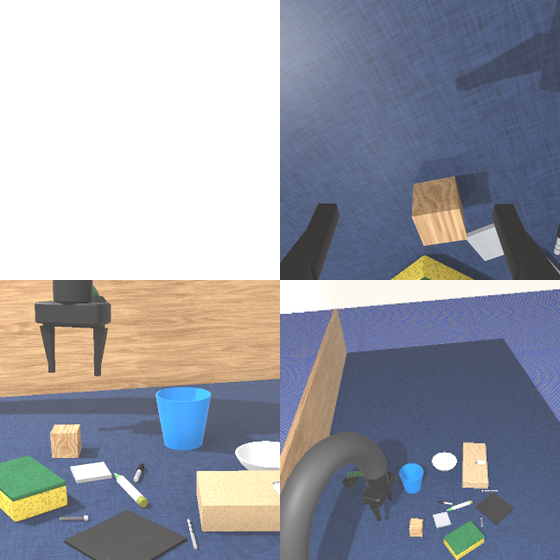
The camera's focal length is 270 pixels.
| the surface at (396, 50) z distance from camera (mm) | 189 |
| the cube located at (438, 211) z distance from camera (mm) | 221 |
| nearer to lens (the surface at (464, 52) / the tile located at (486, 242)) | surface at (464, 52) |
